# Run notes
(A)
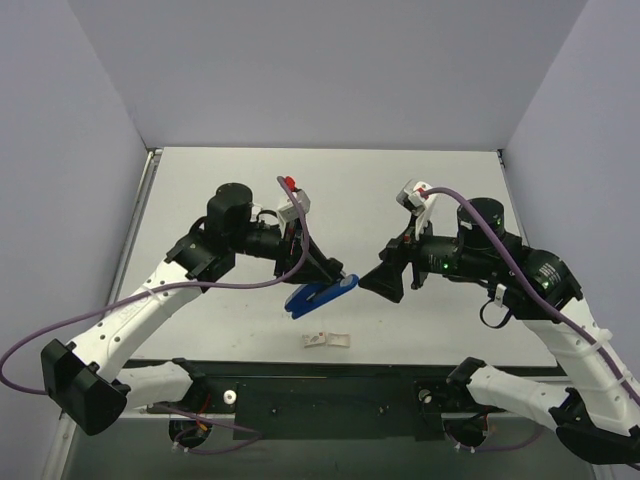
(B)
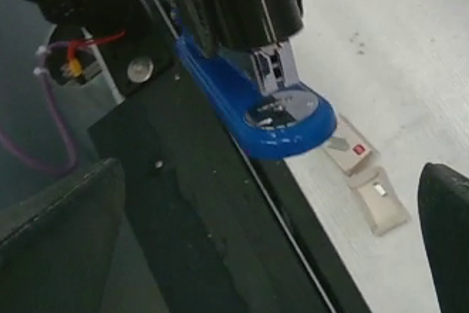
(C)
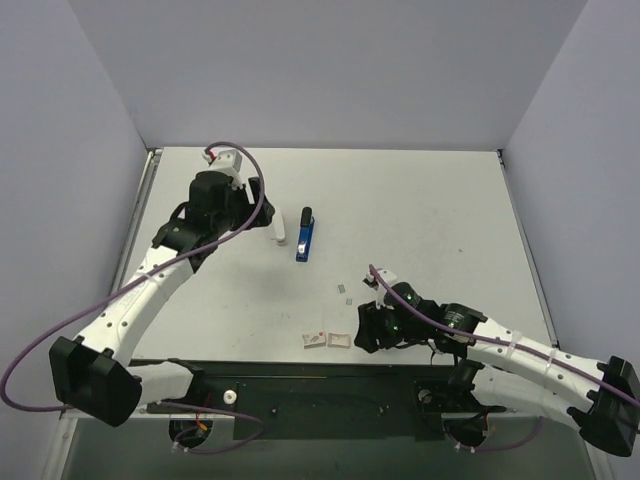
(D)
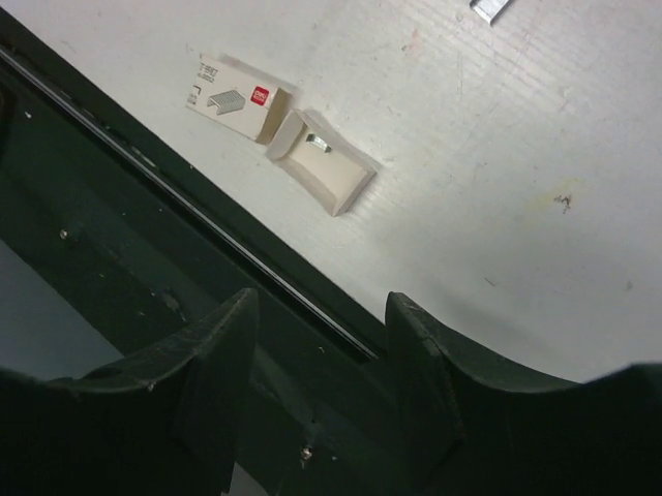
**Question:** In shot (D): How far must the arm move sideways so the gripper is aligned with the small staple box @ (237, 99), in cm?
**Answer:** Left: 4.5 centimetres.

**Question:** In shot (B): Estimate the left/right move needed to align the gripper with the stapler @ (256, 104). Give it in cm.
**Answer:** Left: 0.6 centimetres.

